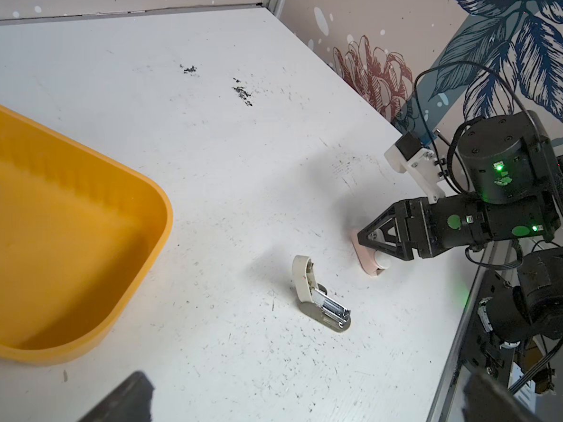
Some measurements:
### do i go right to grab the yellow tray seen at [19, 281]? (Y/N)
N

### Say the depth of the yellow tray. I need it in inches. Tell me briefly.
Around 10.8 inches.

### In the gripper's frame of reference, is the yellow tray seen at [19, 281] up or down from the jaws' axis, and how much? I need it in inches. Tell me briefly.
It's 3.7 inches down.

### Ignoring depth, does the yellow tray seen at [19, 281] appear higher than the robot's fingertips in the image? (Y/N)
Y.

